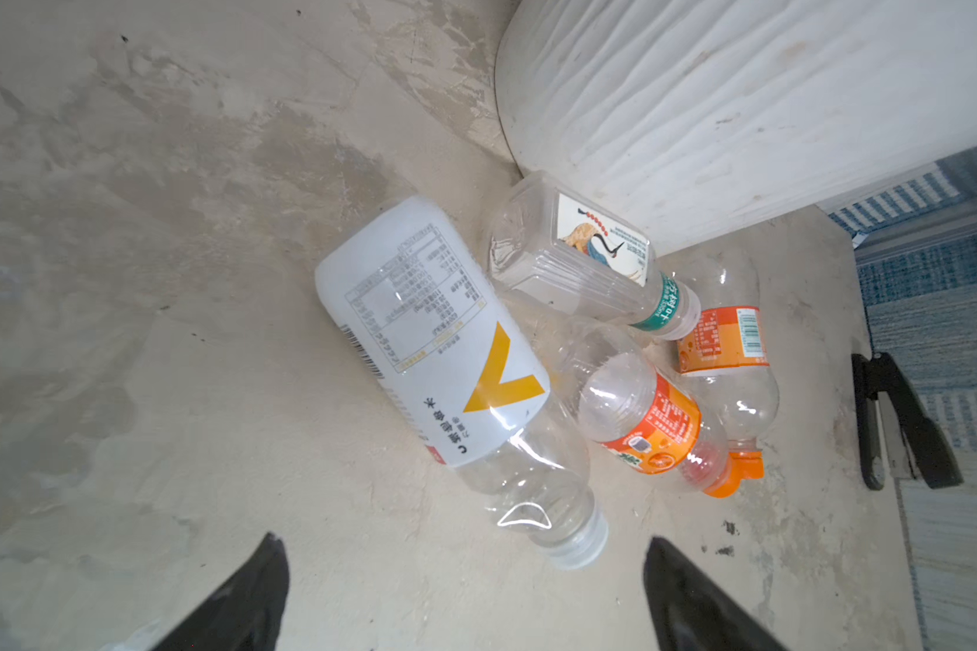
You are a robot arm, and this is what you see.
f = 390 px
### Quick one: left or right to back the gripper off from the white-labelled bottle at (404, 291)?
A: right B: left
A

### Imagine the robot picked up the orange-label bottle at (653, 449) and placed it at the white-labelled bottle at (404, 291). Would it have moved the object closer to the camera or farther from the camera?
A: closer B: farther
A

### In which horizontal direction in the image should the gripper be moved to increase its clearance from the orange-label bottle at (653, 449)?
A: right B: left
B

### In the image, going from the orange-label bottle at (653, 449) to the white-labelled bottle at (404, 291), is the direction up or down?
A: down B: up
B

